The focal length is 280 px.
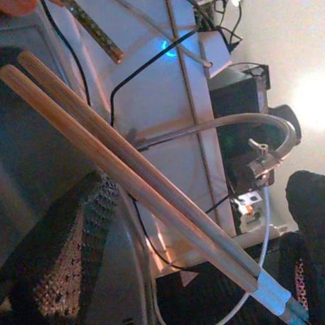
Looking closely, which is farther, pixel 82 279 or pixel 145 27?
pixel 145 27

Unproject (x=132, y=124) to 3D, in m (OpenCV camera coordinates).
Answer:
(-0.058, -0.074, 0.538)

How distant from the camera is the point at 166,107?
1.744 feet

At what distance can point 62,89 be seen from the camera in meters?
0.11

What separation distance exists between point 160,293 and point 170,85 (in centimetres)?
42.0

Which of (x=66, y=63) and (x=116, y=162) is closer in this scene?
(x=116, y=162)

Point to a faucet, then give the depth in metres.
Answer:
(247, 118), 0.495 metres

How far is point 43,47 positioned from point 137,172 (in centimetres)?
34.2

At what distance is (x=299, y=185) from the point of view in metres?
0.10

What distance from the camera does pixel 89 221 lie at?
80 mm

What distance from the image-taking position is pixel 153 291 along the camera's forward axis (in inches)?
21.93

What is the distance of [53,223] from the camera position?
0.07m

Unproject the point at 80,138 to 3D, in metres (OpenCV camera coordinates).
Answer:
(-0.029, -0.009, 0.100)

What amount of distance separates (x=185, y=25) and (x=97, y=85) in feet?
0.61

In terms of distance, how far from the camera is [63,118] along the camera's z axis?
10.4 centimetres

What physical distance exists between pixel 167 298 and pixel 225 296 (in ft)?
0.39

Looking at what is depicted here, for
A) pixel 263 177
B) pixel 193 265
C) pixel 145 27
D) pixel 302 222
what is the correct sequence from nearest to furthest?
1. pixel 302 222
2. pixel 263 177
3. pixel 145 27
4. pixel 193 265

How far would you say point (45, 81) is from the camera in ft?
0.36
